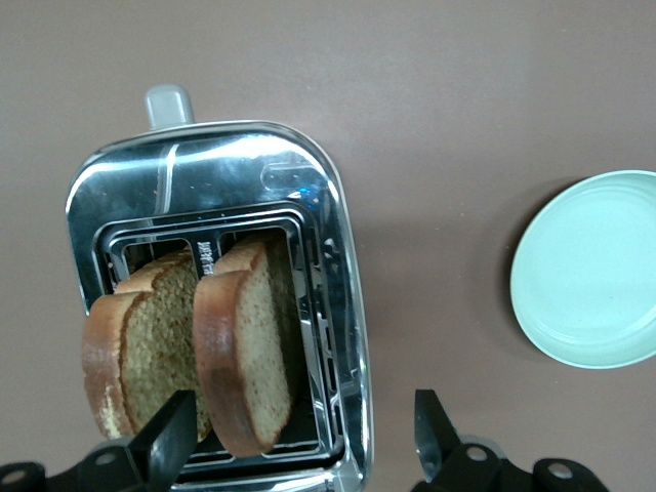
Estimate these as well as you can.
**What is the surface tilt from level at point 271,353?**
73 degrees.

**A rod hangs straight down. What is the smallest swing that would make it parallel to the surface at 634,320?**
83 degrees.

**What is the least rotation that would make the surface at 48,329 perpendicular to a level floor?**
90 degrees.

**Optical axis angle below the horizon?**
77 degrees.

